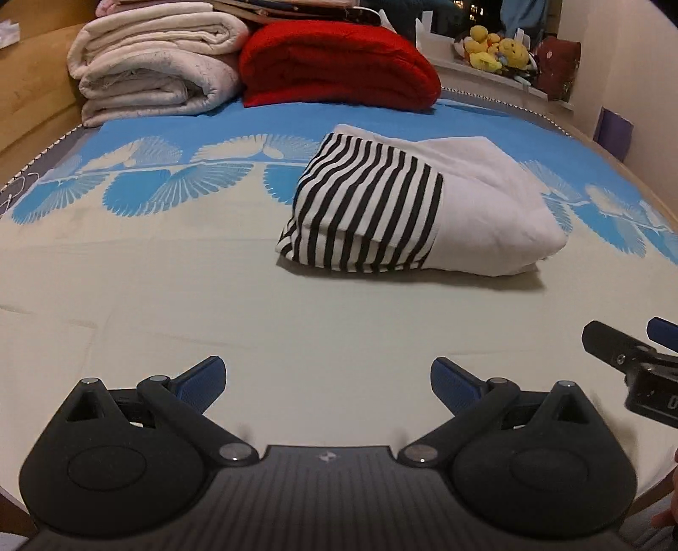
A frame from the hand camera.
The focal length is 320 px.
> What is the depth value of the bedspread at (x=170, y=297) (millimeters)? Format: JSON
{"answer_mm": 292}
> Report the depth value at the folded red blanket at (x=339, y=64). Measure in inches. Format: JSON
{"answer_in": 27.7}
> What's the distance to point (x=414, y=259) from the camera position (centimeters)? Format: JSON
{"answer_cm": 30.9}
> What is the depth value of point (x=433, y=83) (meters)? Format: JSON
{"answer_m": 0.757}
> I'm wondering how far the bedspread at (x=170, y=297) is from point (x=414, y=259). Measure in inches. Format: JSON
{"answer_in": 9.9}
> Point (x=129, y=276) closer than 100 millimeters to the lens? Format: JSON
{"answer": false}
